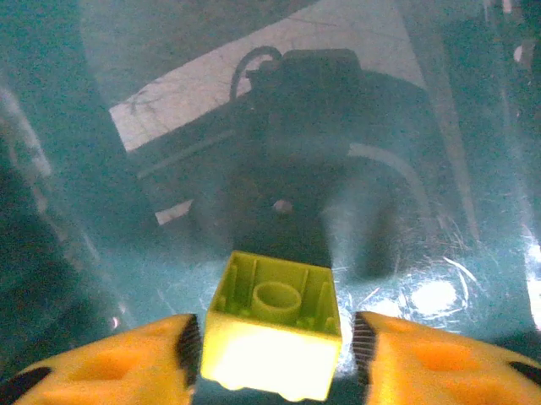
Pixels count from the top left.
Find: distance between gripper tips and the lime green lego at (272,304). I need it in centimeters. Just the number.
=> 1.1
